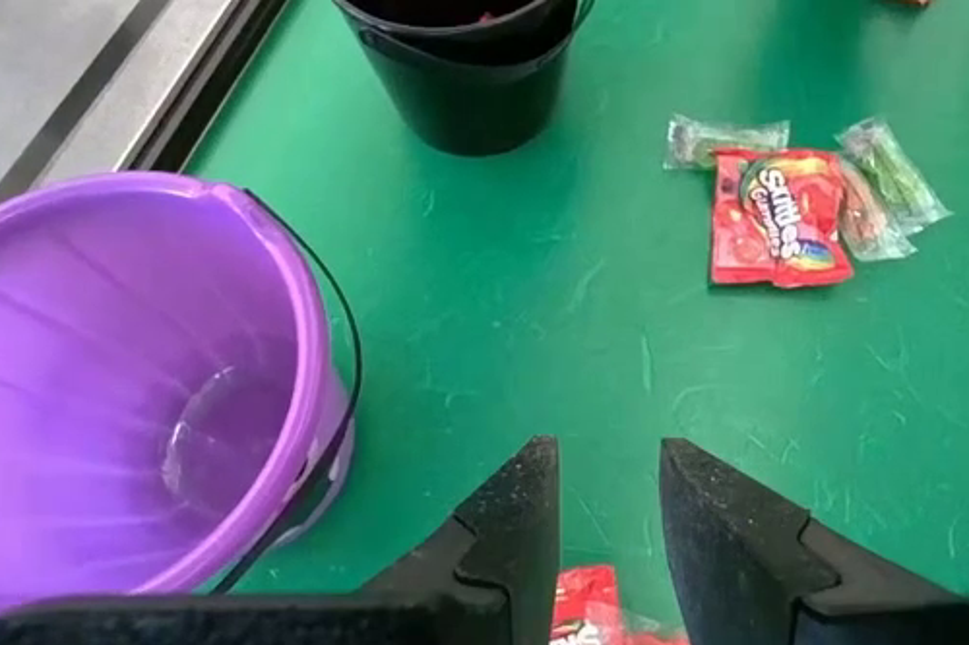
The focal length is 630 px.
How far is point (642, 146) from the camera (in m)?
0.397
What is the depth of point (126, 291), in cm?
28.2
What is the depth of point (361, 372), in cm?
34.8
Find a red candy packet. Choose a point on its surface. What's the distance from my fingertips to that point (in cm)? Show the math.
Where the fingertips would meet: pixel (612, 464), depth: about 11.0 cm
Red candy packet: pixel (778, 186), depth: about 36.6 cm
Ahead = object depth - fingertip depth = 36.6 - 11.0 = 25.6 cm
Right of the fingertips: about 12.1 cm
Down from the fingertips: about -11.7 cm
Distance = sqrt(ahead^2 + right^2 + down^2) = sqrt(25.6^2 + 12.1^2 + (-11.7)^2) = 30.6 cm
